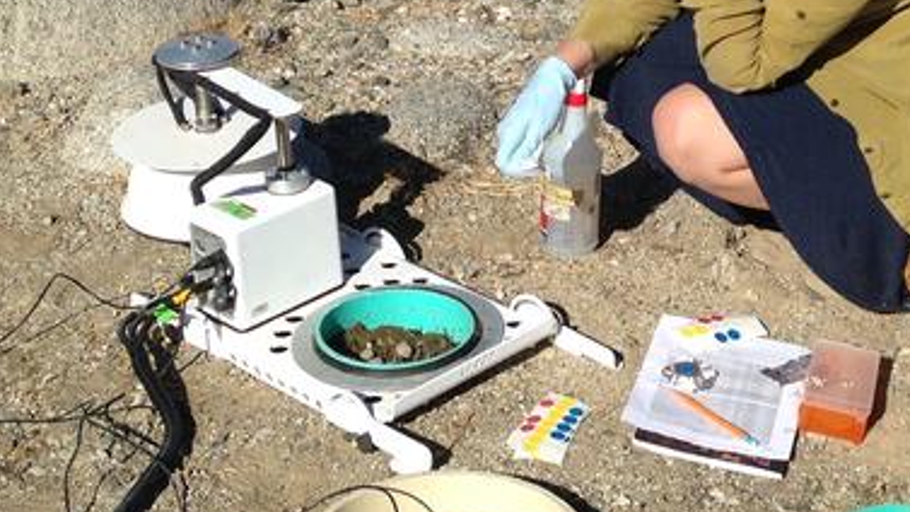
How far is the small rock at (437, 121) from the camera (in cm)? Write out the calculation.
Edges: (388, 114), (497, 114)
Physical size ≈ 25.5 cm
Size in the image = 497 − 388 = 109 px
Focal length ≈ 1670 px
Distance = focal length × physical size ÷ size in the image = 1670 × 25.5 ÷ 109 = 390.7 cm
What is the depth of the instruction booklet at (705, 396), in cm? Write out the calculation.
Edges: (628, 395), (798, 433)
Physical size ≈ 31.2 cm
Size in the image = √((798 − 628)² + (433 − 395)²) = 174 px
Distance = focal length × physical size ÷ size in the image = 1670 × 31.2 ÷ 174 = 299.4 cm
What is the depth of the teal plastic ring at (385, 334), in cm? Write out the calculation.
Edges: (312, 331), (479, 330)
Physical size ≈ 31.3 cm
Size in the image = √((479 − 312)² + (331 − 330)²) = 167 px
Distance = focal length × physical size ÷ size in the image = 1670 × 31.3 ÷ 167 = 313.0 cm
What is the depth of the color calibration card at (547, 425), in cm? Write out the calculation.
Edges: (564, 394), (529, 462)
Physical size ≈ 13.3 cm
Size in the image = √((564 − 529)² + (462 − 394)²) = 76 px
Distance = focal length × physical size ÷ size in the image = 1670 × 13.3 ÷ 76 = 292.2 cm
